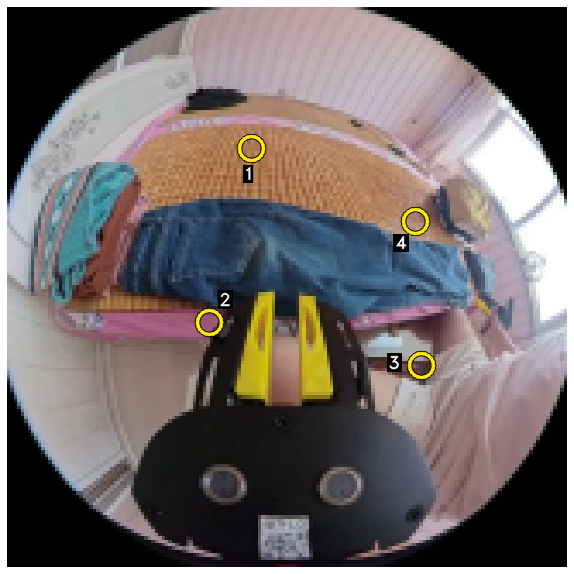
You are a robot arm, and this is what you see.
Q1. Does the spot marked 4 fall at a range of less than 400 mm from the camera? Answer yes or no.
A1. No.

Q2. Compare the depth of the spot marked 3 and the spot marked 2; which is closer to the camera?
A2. The spot marked 2 is nearer.

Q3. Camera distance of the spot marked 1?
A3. Around 578 mm.

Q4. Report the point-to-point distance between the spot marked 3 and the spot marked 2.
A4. That's roughly 792 mm.

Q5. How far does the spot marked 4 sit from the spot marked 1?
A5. Straight line: 922 mm.

